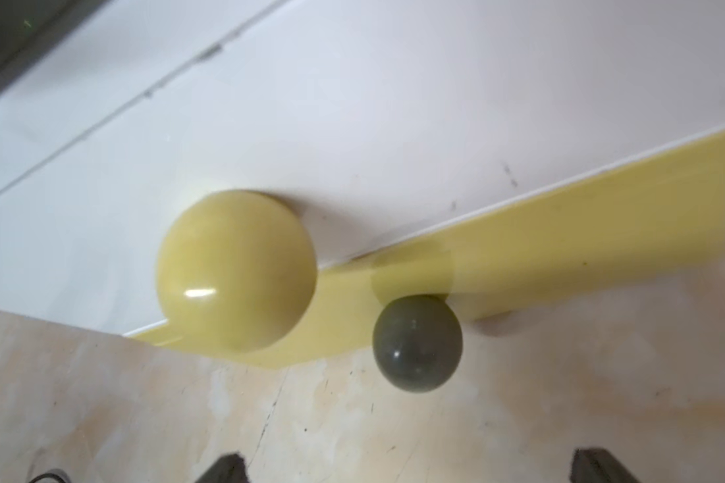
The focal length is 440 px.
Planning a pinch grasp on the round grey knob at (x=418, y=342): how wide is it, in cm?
Approx. 2.7 centimetres
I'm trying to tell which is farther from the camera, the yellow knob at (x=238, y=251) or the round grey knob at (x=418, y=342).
The round grey knob
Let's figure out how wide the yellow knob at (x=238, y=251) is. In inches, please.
Approx. 1.1 inches
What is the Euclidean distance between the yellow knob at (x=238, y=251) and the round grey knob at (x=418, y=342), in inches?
Approx. 2.7 inches
